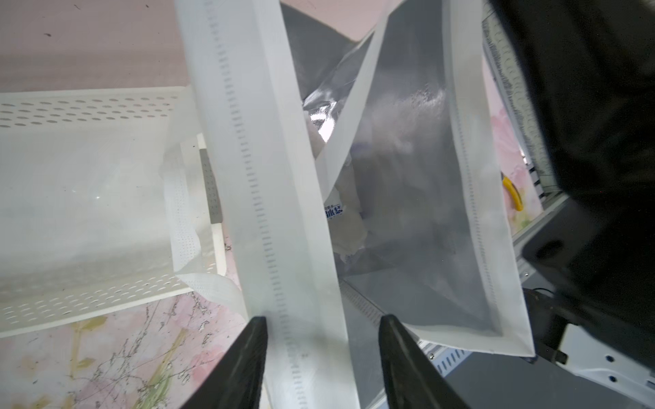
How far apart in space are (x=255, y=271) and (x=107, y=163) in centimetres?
34.7

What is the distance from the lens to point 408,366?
2.73 inches

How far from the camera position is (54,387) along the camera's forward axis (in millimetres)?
297

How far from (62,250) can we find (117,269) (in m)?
0.07

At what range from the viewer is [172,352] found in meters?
0.33

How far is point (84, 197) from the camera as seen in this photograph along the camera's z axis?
300 millimetres

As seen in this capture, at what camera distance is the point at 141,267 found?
316 mm

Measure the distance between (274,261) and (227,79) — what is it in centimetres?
6.3

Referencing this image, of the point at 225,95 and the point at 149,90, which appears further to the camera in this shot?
the point at 149,90

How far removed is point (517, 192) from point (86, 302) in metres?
0.71

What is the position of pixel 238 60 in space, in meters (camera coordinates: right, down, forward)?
(-0.029, -0.045, 0.079)

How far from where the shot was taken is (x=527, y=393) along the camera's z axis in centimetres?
47.2

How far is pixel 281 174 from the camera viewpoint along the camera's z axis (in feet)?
0.28

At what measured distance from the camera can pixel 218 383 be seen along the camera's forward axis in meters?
0.06

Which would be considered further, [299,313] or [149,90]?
[149,90]

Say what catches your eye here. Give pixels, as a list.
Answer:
- ice pack [345,215]

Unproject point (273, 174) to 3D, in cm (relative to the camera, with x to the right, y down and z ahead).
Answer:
(-1.8, -0.8, 8.4)

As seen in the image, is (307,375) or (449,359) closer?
(307,375)
